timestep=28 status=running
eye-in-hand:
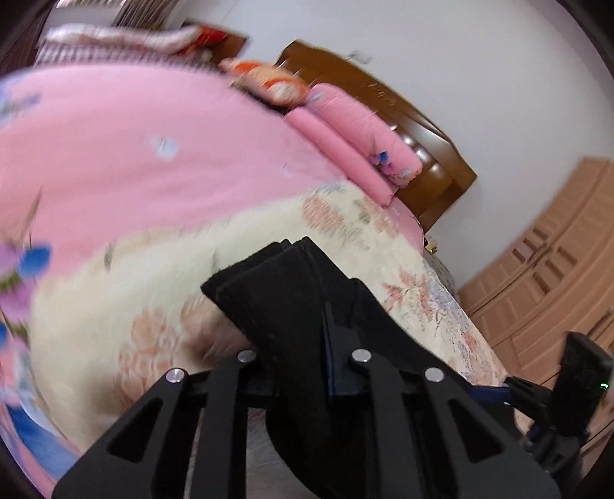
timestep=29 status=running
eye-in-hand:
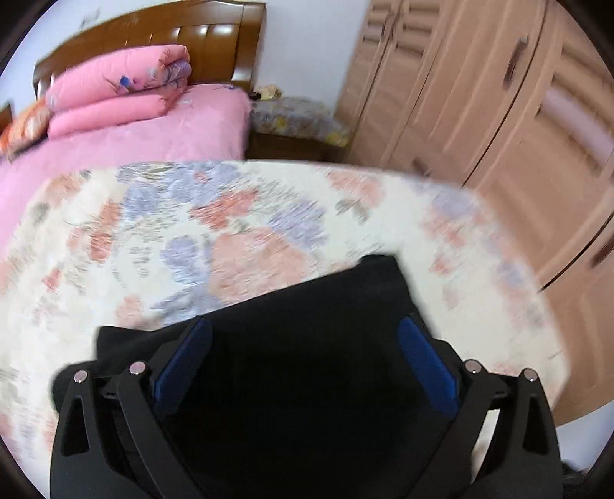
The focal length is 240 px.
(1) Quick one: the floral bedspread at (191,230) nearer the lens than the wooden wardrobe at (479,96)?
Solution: yes
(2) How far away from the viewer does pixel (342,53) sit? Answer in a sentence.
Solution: The camera is 45 inches from pixel (342,53).
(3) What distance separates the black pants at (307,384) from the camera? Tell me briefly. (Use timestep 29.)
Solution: Roughly 5 inches from the viewpoint.
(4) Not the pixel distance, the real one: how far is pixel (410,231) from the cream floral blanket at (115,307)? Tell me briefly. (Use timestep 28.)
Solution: Just about 48 inches.
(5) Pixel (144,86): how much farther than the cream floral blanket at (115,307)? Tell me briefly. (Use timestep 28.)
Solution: Roughly 15 inches farther from the camera.
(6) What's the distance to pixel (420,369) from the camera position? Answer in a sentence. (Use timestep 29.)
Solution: It's 3 inches away.
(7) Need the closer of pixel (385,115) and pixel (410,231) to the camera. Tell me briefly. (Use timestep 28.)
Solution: Pixel (410,231), it seems.
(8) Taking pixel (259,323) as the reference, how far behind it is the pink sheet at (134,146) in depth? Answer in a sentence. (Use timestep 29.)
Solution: It's 15 inches farther away.
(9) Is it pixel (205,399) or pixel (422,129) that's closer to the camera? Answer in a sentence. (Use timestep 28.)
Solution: Pixel (205,399) is closer.
